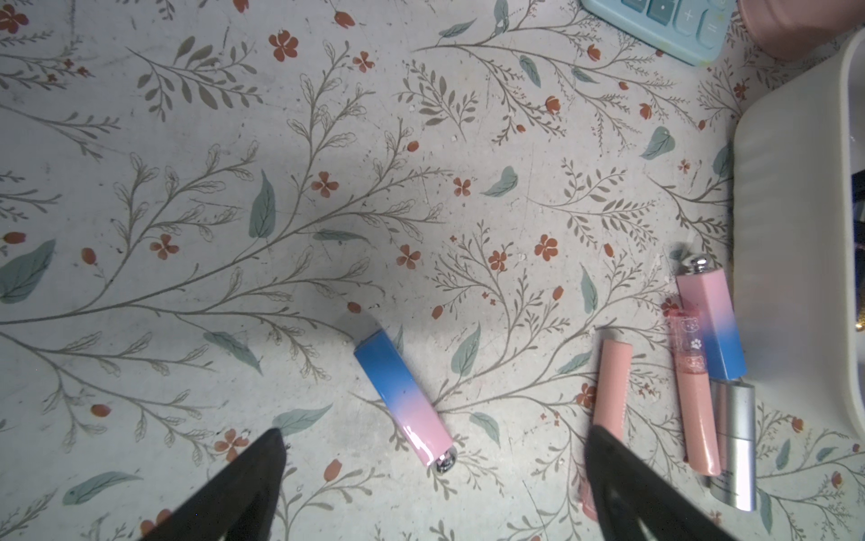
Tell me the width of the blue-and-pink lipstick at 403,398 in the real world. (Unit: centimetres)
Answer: 1.9
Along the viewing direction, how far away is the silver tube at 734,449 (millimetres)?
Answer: 204
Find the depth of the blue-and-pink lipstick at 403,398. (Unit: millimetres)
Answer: 157
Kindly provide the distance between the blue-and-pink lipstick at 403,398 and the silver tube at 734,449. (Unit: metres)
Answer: 0.231
